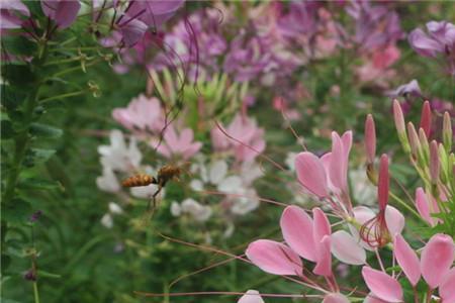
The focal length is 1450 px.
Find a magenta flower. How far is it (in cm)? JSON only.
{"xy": [298, 243], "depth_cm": 59.5}
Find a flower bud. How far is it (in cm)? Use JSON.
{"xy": [383, 182], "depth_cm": 60.0}
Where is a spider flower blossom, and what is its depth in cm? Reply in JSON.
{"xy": [328, 172], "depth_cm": 63.0}
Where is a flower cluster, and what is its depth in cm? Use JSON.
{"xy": [182, 149], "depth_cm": 97.7}
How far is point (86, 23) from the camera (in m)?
0.712
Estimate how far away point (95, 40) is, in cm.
71.0
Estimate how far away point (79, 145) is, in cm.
121.3
